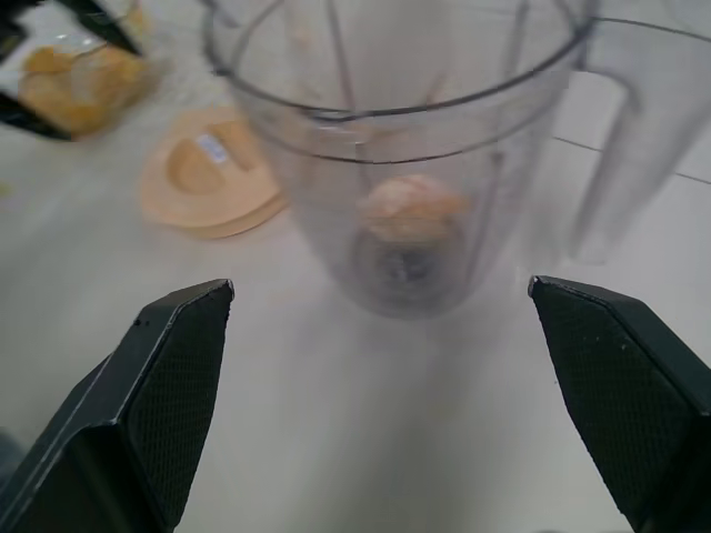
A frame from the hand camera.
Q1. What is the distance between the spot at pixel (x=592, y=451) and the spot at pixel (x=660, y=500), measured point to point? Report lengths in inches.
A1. 0.7

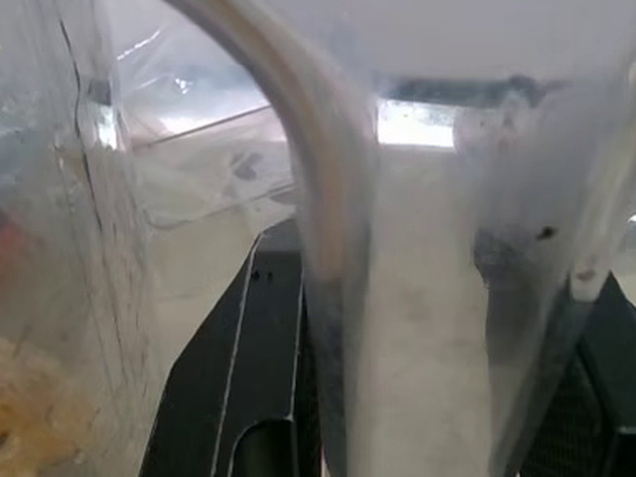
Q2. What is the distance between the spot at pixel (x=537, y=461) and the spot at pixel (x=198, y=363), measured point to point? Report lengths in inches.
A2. 1.5

